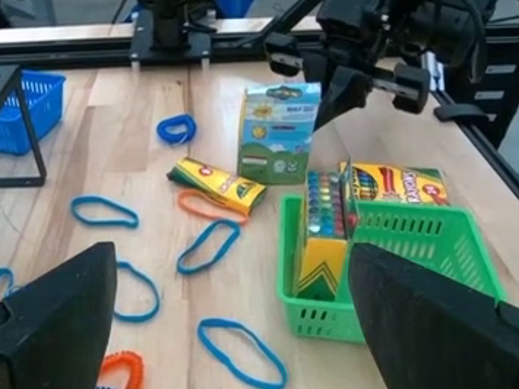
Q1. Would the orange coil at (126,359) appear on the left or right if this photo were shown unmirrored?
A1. Left

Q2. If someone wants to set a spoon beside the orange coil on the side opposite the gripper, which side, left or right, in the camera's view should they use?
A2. Left

